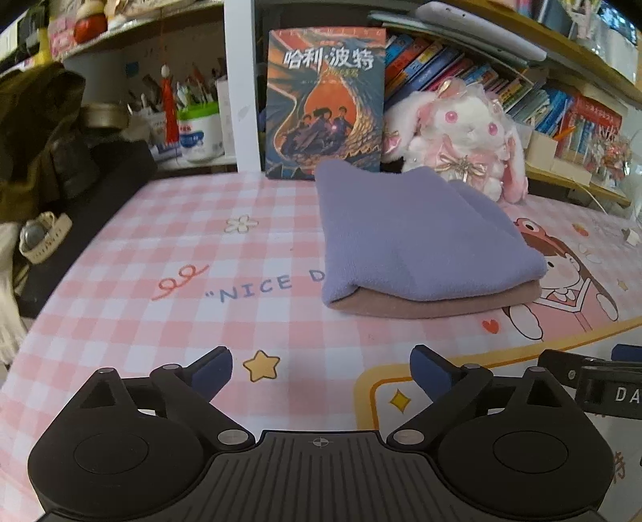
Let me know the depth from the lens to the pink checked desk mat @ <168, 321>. 0.222 m
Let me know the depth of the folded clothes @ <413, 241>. 0.225 m
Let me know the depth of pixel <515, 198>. 0.385 m
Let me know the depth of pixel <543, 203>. 0.422 m
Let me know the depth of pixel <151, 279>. 0.258 m
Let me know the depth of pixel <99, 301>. 0.233 m
